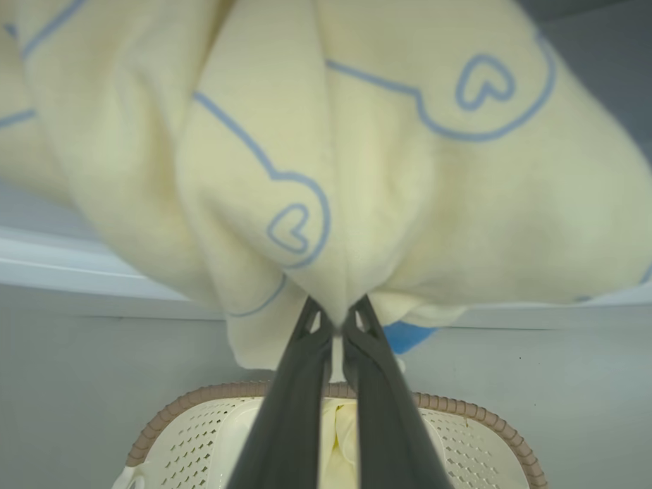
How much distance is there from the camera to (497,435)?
233mm

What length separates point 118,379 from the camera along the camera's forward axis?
0.375 metres

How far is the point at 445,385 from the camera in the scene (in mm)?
394

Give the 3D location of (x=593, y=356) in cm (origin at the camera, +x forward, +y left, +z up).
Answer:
(41.7, -33.8, -14.3)

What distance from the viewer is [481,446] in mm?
245

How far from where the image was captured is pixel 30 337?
1.224 feet

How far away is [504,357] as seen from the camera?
409 mm

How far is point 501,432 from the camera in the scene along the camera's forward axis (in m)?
0.231

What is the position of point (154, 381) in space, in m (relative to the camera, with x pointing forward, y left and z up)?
(0.374, 0.184, -0.147)

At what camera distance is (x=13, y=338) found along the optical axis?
37.2cm

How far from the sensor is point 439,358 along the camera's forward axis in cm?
39.8
